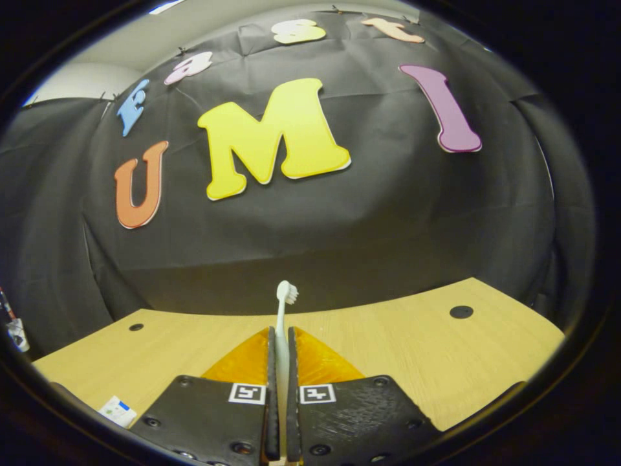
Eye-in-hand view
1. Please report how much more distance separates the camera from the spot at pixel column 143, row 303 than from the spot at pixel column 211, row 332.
Approximately 13.0 cm.
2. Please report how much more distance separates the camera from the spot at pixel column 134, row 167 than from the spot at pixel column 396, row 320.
Approximately 13.1 cm.
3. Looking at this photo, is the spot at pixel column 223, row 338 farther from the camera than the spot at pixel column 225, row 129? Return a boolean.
False
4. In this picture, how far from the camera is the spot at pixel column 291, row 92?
Approximately 41.1 cm.
